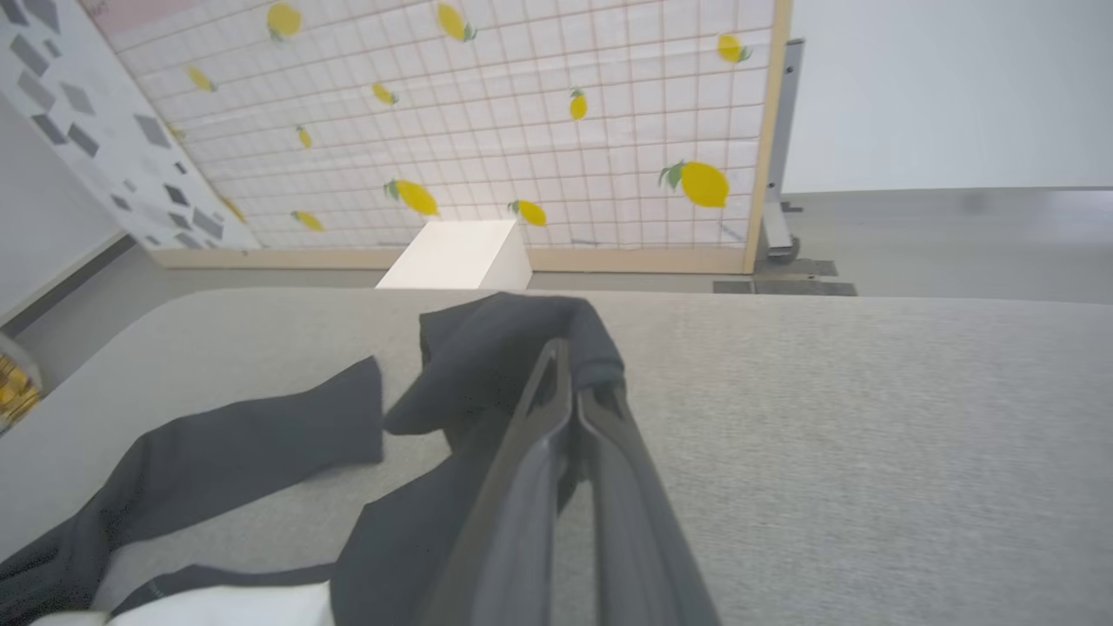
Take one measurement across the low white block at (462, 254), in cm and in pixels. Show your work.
Actual size: about 24.9 cm
Opposite edges: (402, 254), (526, 254)
Size in the image = 526 - 402 = 124 px
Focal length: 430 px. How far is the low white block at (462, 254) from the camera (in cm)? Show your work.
Depth = focal length * actual size / size in the image = 430 * 24.9 / 124 = 86.3 cm
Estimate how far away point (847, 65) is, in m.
0.676
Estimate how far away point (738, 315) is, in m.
0.301
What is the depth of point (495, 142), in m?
0.757
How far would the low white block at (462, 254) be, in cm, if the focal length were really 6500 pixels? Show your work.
Depth = focal length * actual size / size in the image = 6500 * 24.9 / 124 = 1305.2 cm
